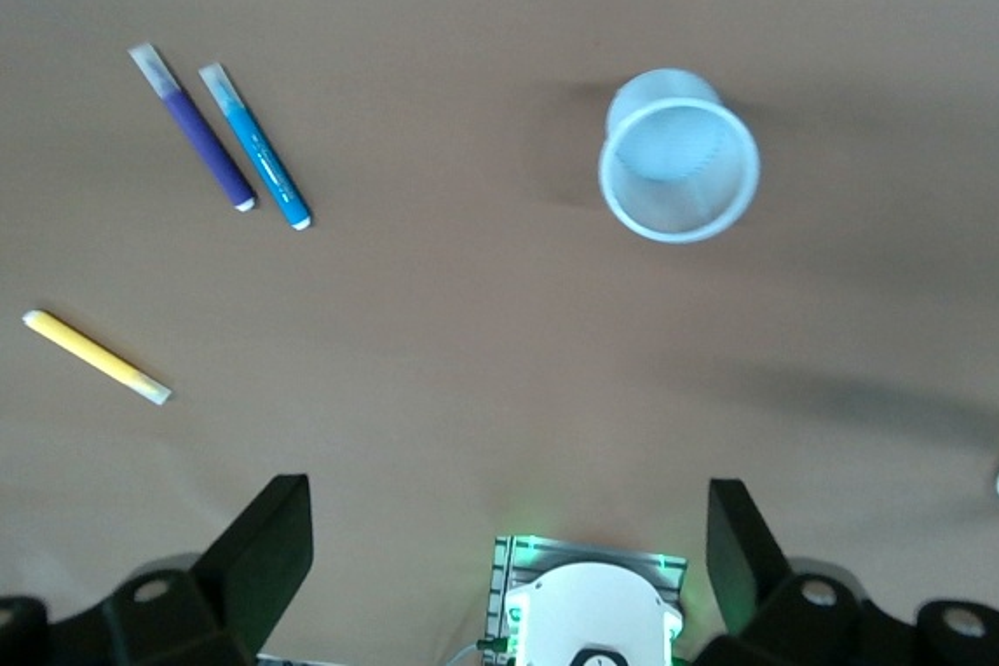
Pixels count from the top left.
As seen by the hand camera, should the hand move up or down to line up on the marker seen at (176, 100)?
Up.
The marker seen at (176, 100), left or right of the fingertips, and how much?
Left: 263mm.
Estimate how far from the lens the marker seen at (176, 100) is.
Roughly 481mm.
